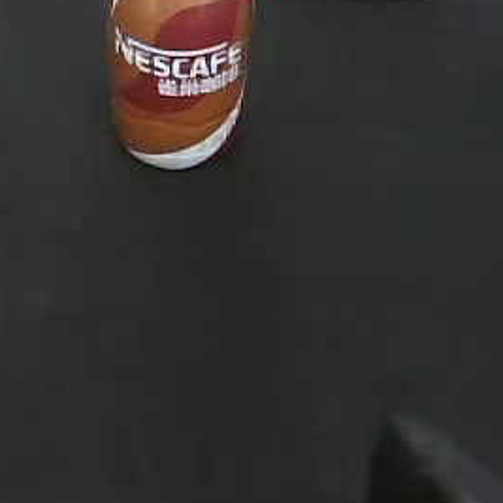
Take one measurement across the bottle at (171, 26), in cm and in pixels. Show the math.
Physical size: about 5.0 cm
Endpoints: (108, 26), (251, 26)
Size in pixels = 251 - 108 = 143 px
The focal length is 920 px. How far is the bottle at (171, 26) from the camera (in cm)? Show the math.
Depth = focal length * physical size / size in pixels = 920 * 5.0 / 143 = 32.2 cm
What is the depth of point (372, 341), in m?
0.318
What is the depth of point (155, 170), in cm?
36.8
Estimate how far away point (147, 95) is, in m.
0.335
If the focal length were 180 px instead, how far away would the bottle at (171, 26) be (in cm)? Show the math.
Depth = focal length * physical size / size in pixels = 180 * 5.0 / 143 = 6.3 cm
